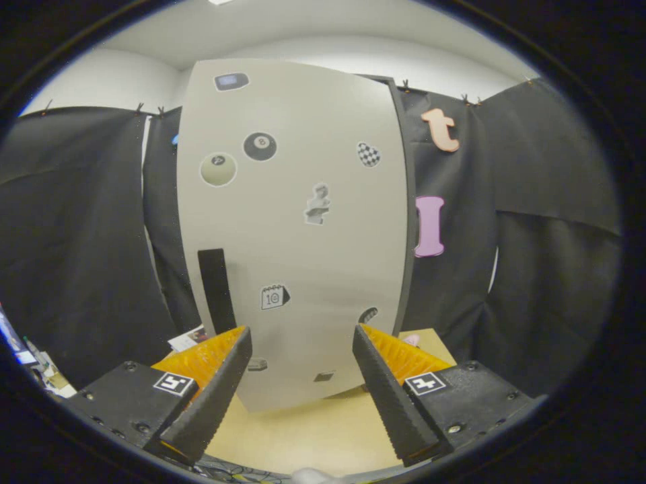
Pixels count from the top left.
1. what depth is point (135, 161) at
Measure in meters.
0.645 m.
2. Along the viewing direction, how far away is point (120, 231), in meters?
0.616 m.
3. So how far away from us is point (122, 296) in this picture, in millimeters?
596 mm.
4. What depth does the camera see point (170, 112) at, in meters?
0.684 m.
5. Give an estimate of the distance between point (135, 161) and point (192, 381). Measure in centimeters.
111.4 cm.
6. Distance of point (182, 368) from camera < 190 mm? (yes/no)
Yes.
